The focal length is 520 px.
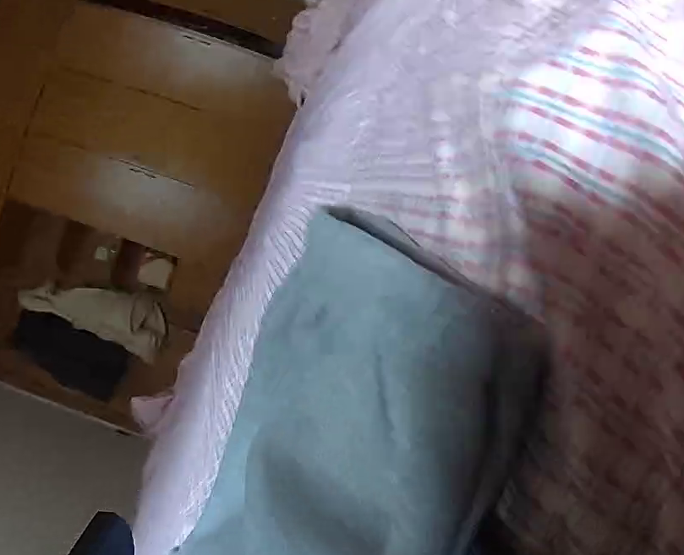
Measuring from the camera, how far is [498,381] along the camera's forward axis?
100mm

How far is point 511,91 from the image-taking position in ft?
0.503

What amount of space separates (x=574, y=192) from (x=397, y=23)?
0.350 m

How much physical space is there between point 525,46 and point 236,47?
8.324 feet

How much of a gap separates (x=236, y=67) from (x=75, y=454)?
8.051 feet

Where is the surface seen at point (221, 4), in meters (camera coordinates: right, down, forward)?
(-0.545, -1.387, 2.297)

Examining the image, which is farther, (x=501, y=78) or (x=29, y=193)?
(x=29, y=193)

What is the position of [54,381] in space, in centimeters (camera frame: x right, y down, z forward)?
(-197.3, 65.5, 314.9)

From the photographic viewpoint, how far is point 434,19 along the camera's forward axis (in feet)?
0.971

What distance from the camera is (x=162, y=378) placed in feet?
10.571

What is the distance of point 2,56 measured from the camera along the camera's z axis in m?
2.221

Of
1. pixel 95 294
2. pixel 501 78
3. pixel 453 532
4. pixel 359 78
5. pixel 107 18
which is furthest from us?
pixel 95 294

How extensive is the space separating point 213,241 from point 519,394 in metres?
2.686

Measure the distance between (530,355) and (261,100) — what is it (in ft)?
8.433

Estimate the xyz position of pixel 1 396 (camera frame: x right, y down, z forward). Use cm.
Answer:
(-230.5, 72.1, 292.4)

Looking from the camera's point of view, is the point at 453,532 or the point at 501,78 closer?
the point at 453,532

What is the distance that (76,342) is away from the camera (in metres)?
2.991

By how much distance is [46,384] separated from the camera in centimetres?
314.8

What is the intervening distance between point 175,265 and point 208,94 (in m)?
0.974

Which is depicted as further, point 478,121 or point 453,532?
point 478,121

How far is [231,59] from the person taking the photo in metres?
2.397

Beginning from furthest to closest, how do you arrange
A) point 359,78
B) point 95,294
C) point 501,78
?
point 95,294 > point 359,78 > point 501,78

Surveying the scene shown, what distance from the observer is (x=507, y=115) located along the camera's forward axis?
0.150m
